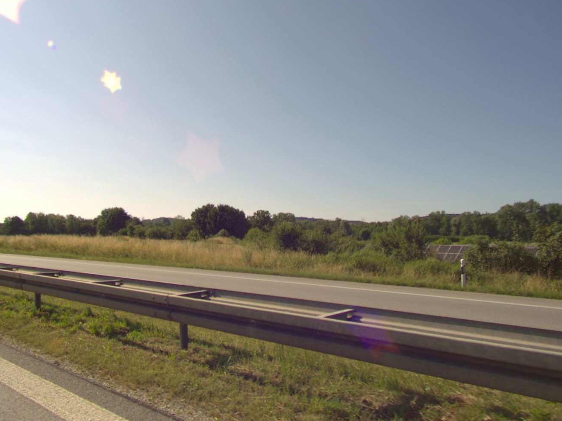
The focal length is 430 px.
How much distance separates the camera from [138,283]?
41.2ft

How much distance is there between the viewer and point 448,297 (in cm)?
1170

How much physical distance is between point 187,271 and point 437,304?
11.7 m

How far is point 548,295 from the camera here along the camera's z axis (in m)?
13.3

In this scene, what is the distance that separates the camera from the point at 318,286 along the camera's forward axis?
13754mm

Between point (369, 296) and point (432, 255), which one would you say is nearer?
point (369, 296)

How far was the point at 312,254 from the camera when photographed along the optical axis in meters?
27.0

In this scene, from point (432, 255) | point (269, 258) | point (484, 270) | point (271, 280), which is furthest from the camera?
point (269, 258)

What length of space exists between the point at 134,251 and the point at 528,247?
25.9 m

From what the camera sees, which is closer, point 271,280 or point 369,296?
point 369,296

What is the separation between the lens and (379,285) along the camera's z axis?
14.7 m

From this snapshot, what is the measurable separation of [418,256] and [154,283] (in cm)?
1761

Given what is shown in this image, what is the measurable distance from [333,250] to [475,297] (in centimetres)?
1743

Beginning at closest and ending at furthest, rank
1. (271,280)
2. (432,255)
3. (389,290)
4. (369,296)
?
(369,296), (389,290), (271,280), (432,255)

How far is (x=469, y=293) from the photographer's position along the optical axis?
1304 centimetres

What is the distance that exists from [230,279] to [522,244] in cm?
1554

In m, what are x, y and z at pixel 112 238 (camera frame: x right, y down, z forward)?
(-16.51, 2.71, 40.19)

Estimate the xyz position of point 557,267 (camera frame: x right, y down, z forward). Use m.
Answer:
(13.34, 2.73, 22.50)

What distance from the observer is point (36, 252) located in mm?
33681

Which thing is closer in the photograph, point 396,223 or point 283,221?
point 396,223

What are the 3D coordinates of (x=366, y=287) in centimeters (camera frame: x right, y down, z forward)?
(271, 239, 1398)

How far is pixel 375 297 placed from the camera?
446 inches

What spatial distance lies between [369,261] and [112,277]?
15.9 meters
